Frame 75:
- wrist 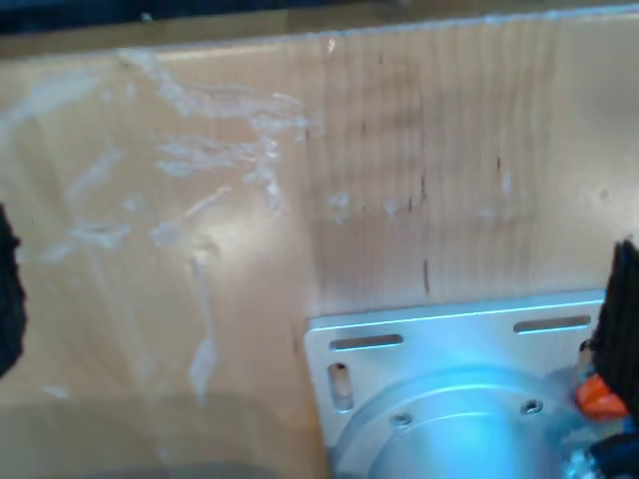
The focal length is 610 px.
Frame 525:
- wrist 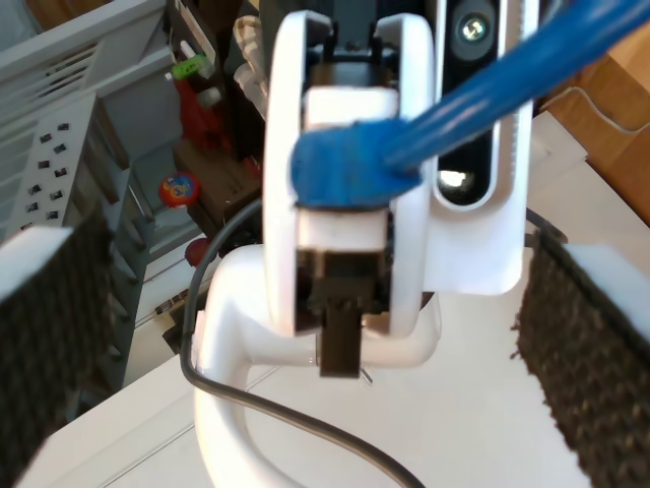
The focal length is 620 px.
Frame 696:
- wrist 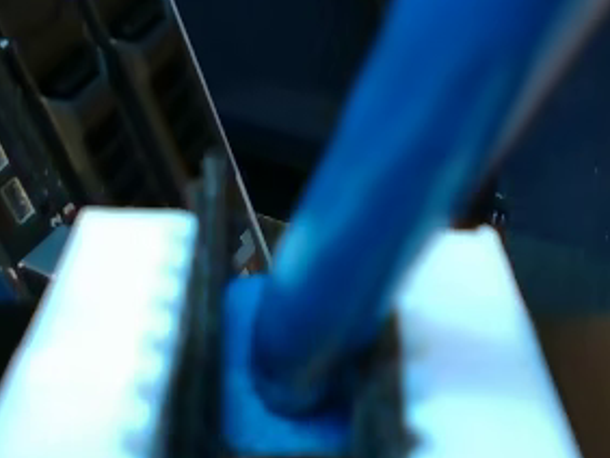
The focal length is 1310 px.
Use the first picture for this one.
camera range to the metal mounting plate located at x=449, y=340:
244mm
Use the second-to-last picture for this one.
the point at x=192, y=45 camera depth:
3045mm
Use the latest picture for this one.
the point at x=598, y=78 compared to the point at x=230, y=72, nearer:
The point at x=598, y=78
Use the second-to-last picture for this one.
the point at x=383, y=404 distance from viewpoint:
1511mm
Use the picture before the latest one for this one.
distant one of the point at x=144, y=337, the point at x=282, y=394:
The point at x=144, y=337
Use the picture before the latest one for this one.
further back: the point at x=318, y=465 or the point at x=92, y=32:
The point at x=92, y=32
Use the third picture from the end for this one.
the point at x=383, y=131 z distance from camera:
204mm
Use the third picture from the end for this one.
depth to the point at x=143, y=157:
209mm
